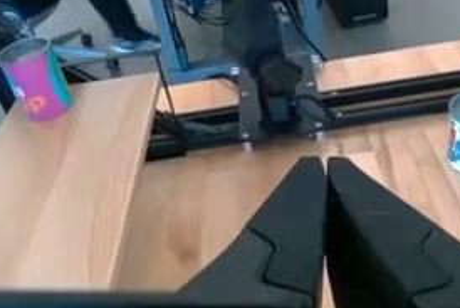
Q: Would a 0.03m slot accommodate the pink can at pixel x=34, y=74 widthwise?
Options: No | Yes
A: No
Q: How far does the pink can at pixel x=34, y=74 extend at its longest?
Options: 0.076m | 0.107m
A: 0.107m
